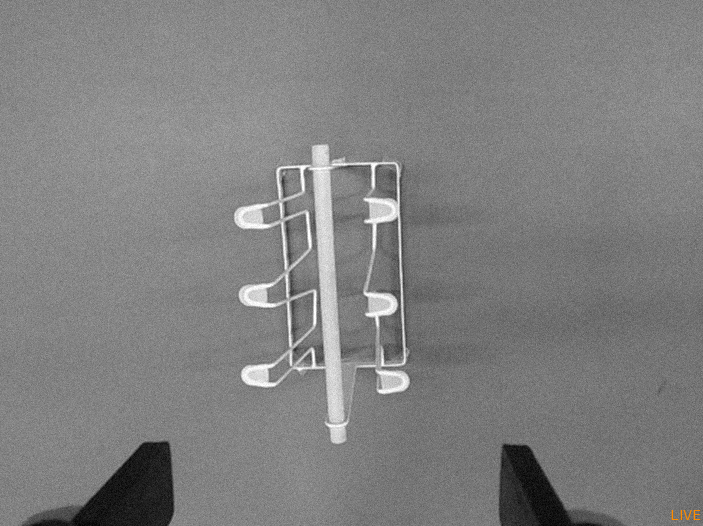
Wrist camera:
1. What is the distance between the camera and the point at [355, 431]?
66.0cm
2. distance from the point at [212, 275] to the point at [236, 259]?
3.4cm
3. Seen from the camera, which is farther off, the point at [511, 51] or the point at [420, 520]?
The point at [420, 520]
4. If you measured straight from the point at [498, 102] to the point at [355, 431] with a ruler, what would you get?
40.7cm
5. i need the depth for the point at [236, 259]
63.5cm
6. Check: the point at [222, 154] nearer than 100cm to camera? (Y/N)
Y
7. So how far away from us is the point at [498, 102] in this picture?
58.7cm
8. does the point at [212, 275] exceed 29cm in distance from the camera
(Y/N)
Y
